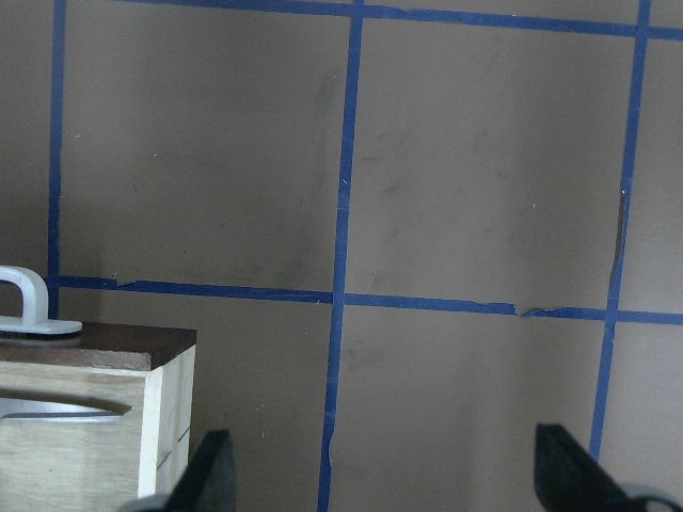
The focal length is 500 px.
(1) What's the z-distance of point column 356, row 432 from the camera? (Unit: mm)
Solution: 437
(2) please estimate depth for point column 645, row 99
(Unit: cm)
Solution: 41.0
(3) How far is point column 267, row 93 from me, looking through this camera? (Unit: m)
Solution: 0.407
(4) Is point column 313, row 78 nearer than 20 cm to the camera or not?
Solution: no
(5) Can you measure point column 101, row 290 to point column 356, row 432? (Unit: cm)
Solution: 25.2
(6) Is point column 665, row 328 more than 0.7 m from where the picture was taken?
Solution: no
